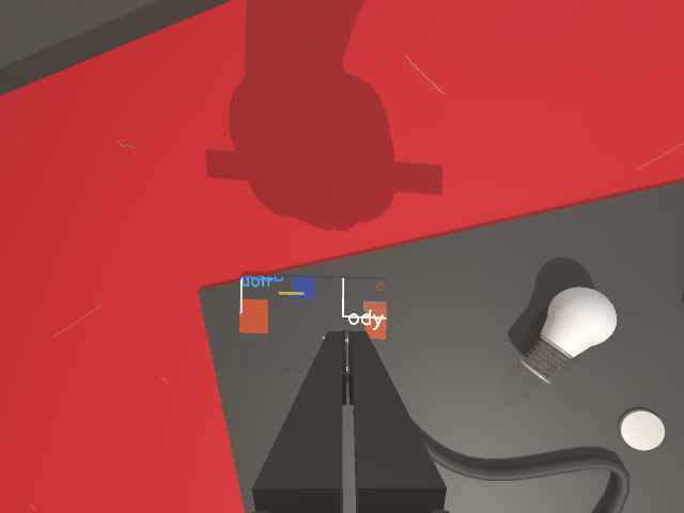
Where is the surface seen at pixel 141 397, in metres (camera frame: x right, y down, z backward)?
(-0.126, 0.088, -0.241)

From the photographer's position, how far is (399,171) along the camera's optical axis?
0.21 metres

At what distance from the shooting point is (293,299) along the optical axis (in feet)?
0.72

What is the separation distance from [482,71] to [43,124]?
273 millimetres

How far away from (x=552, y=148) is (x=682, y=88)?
0.07 meters

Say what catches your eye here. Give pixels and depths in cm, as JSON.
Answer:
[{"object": "coin", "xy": [641, 430], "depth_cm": 19.3}, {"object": "bulb", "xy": [571, 329], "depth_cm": 17.6}, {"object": "card", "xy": [305, 316], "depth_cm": 22.0}]

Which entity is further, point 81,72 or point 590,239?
point 81,72

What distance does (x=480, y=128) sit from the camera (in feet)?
0.68

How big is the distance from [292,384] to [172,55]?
8.32 inches

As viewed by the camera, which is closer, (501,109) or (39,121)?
(501,109)

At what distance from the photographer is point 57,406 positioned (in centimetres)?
25.0

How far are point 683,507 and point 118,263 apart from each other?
13.34 inches

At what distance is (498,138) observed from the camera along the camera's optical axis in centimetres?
20.6

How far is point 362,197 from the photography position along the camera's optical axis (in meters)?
0.22

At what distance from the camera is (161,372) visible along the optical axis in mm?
238

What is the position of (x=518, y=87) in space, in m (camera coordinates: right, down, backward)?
(0.094, -0.090, -0.204)

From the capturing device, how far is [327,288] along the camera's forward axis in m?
0.22
